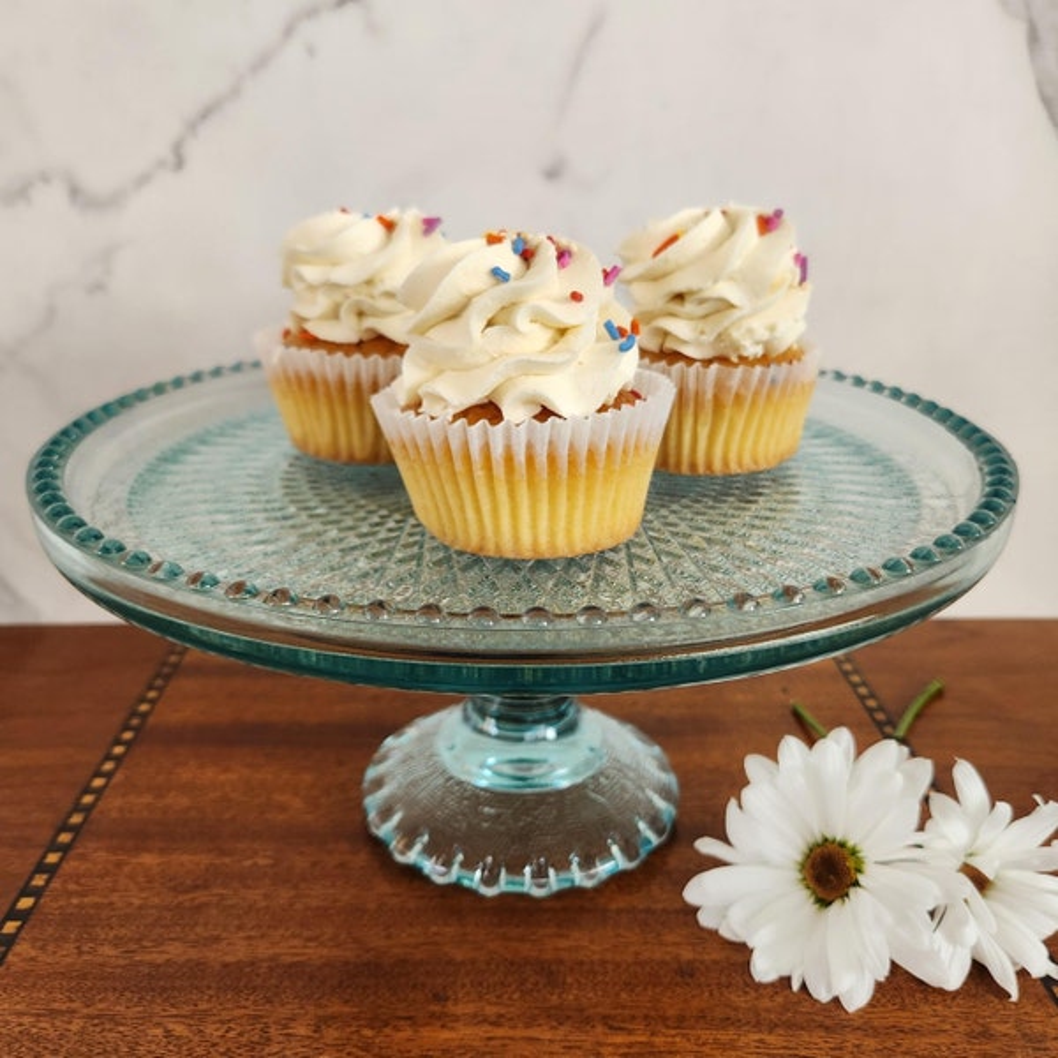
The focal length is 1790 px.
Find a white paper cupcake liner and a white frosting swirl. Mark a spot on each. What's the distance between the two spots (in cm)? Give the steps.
White paper cupcake liner: pixel (531, 473), depth: about 42.9 cm
White frosting swirl: pixel (514, 330), depth: about 43.1 cm
Difference in the image plane: about 3.5 cm
Depth difference = 43.1 - 42.9 = 0.2 cm
Distance = sqrt(difference in the image plane^2 + depth difference^2) = sqrt(3.5^2 + 0.2^2) = 3.5 cm
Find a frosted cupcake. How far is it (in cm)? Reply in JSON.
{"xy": [521, 402], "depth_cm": 42.5}
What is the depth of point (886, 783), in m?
0.395
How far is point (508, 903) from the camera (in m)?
0.430
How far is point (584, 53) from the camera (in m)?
0.568
